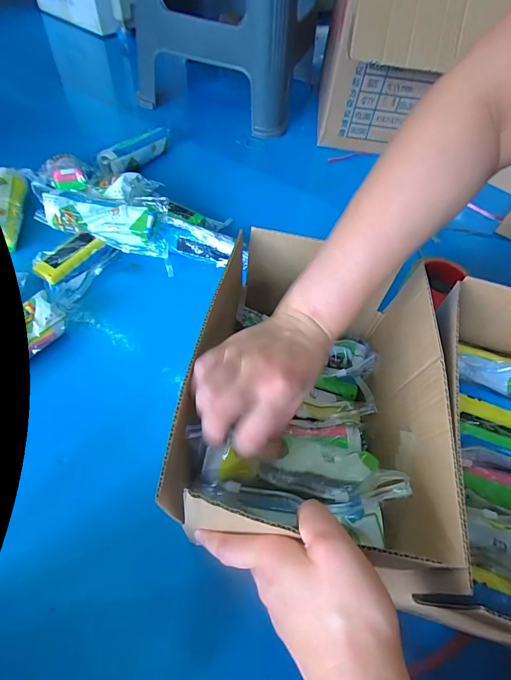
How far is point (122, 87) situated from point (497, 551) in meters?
1.519

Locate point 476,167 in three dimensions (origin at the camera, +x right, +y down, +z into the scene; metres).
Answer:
(0.162, -0.127, 0.260)

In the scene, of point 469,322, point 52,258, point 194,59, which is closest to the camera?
point 469,322

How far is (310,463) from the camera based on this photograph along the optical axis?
1.025 feet

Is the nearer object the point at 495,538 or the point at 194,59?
the point at 495,538

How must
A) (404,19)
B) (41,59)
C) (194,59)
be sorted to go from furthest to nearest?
(41,59)
(194,59)
(404,19)

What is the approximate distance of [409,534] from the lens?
0.873 ft

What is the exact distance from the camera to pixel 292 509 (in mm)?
286

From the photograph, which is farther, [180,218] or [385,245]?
[180,218]

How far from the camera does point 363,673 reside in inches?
6.15

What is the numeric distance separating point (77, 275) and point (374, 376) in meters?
0.453

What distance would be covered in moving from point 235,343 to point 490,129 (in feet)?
0.769

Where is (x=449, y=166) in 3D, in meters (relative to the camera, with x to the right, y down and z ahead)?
(0.140, -0.125, 0.255)

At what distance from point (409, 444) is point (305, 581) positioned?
6.12 inches

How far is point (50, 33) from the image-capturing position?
1.121 metres

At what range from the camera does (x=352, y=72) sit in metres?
0.717

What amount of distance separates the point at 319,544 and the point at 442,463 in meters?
0.118

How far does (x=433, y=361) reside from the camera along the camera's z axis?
0.300m

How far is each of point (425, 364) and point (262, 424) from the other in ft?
0.540

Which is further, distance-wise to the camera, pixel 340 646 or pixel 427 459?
pixel 427 459

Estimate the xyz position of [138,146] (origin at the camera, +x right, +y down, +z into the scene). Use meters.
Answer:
(-0.227, -0.377, 0.688)

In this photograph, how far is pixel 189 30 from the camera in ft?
2.343

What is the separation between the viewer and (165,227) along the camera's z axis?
569 mm
